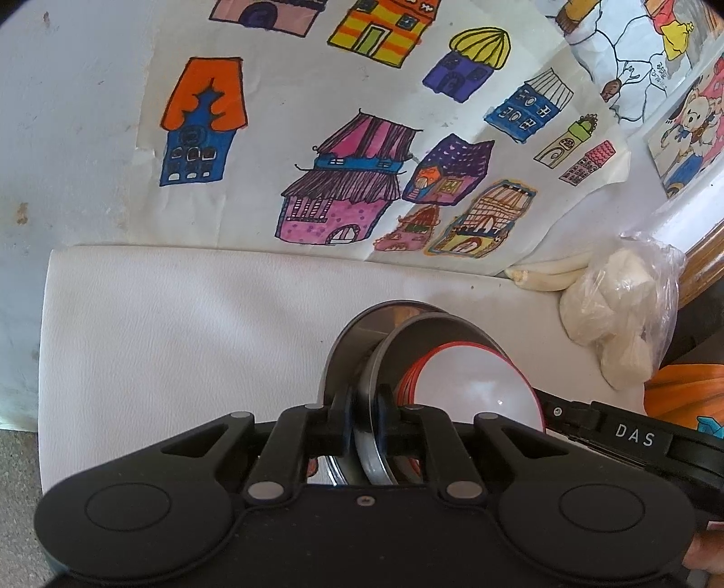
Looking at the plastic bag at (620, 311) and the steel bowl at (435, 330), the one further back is the plastic bag.
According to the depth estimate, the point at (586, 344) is forty-one centimetres from the camera.
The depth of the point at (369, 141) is eighteen centimetres.
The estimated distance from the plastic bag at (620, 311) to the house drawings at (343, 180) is thirty-eight centimetres.
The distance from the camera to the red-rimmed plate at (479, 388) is seventeen centimetres.
